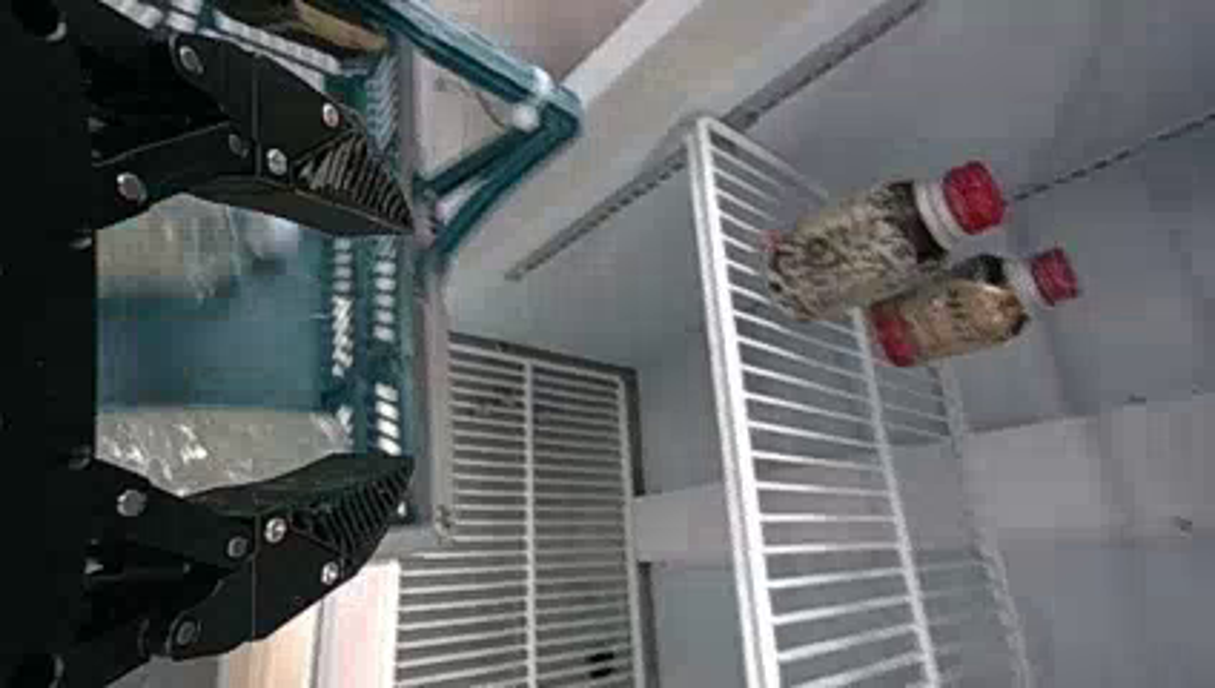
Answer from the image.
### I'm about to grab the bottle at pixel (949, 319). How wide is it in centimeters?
5.9 centimetres

